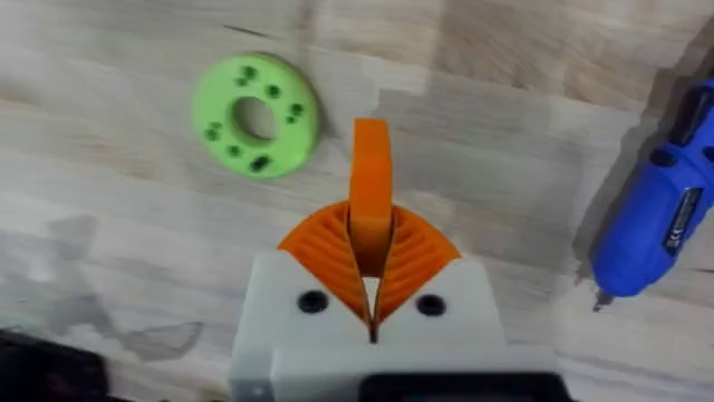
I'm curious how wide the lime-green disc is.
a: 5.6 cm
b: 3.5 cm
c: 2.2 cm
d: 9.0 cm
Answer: d
